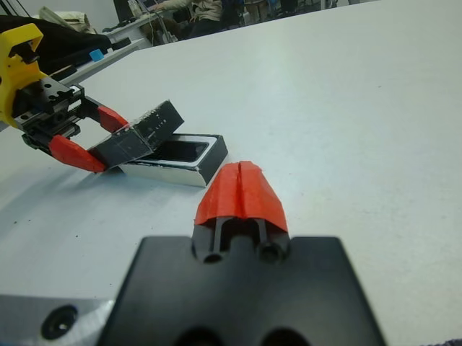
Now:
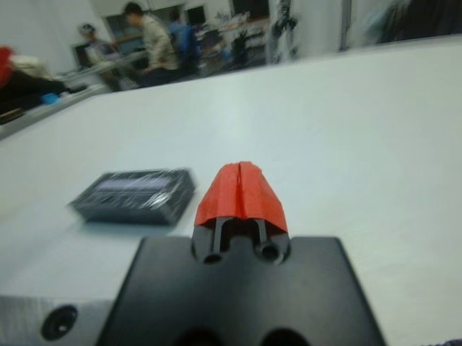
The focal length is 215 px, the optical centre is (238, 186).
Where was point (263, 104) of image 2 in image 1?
[312, 55]
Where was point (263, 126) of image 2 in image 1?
[309, 82]
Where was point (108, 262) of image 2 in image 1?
[142, 218]
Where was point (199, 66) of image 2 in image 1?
[242, 15]
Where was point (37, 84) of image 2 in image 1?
[84, 40]
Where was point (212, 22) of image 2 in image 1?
out of view
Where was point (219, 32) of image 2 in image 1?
out of view
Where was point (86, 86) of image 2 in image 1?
[129, 41]
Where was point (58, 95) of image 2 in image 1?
[104, 51]
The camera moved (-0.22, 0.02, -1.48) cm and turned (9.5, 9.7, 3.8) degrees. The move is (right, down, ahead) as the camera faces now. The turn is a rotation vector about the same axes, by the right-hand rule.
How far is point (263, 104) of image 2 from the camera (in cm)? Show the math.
Same point in image 1: (312, 55)
Lens distortion: small
With the camera's turn undone = (312, 55) rotated by (-9.5, -9.7, -3.8) degrees = (262, 101)
Parallax in y = 101 - 104 = -3 px, too small to triangulate
Estimated depth ≈ 38.3 cm
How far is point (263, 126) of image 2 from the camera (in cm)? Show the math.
Same point in image 1: (309, 82)
Lens distortion: small
With the camera's turn undone = (309, 82) rotated by (-9.5, -9.7, -3.8) degrees = (262, 123)
Parallax in y = 123 - 126 = -3 px, too small to triangulate
Estimated depth ≈ 31.3 cm
